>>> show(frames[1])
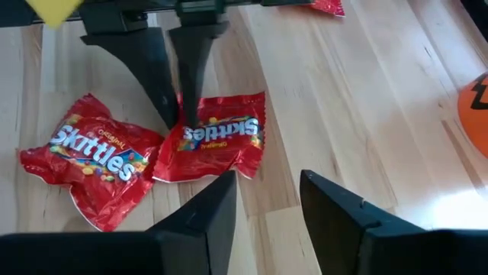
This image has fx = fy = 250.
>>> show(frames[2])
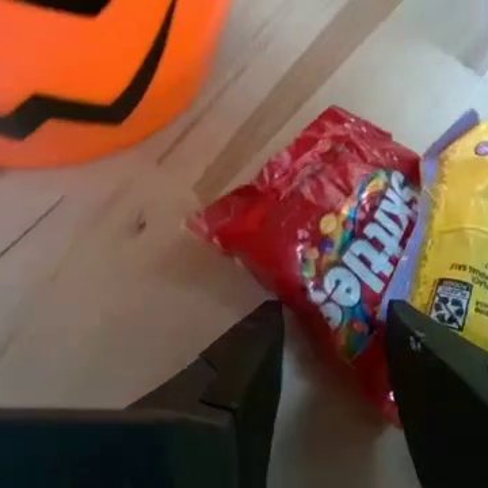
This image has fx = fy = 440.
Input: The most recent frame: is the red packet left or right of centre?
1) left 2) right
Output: 2)
